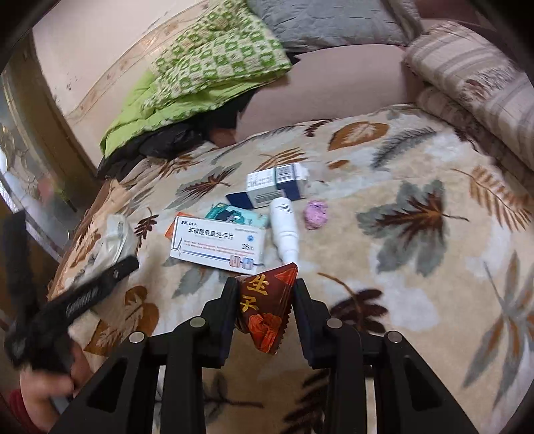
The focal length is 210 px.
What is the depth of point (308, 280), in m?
0.192
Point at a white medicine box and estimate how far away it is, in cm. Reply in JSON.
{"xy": [219, 245], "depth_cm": 21.5}
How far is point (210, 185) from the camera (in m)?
0.384
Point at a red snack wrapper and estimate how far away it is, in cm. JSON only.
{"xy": [267, 310], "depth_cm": 10.1}
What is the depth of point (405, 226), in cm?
18.9
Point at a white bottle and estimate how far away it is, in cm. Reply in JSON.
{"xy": [284, 227], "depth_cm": 21.9}
